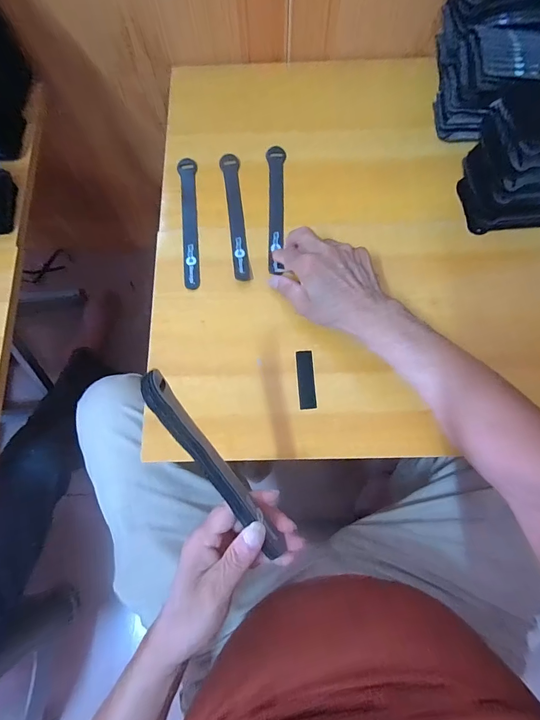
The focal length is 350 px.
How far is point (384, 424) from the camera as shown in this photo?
389mm

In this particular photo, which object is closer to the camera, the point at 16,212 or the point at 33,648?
the point at 16,212

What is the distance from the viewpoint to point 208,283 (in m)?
0.448

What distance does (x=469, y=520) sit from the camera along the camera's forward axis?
43.7cm

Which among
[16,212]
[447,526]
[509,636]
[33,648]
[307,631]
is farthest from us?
[33,648]

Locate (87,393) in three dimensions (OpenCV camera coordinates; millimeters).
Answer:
(-242, 44, 459)

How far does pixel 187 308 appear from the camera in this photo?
437 mm

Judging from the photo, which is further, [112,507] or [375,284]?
[112,507]

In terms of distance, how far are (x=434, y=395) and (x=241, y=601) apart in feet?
1.010

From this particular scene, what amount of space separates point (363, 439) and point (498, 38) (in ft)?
1.578

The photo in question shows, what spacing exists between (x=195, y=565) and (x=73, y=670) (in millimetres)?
787

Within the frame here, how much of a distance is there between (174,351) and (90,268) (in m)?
0.633

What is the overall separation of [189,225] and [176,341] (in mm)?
164

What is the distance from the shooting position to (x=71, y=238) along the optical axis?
0.874 m

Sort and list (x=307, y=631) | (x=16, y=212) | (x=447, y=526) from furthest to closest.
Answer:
(x=16, y=212)
(x=447, y=526)
(x=307, y=631)

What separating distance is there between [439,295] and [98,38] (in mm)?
626

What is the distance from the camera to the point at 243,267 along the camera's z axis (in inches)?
17.49

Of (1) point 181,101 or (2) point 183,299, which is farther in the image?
(1) point 181,101

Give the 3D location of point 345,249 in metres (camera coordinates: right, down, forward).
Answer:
(0.081, -0.119, 0.372)

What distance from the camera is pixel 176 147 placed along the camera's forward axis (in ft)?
1.638

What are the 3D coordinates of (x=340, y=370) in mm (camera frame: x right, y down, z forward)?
(84, 12, 411)

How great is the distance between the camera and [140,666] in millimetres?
272

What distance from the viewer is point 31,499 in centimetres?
53.5
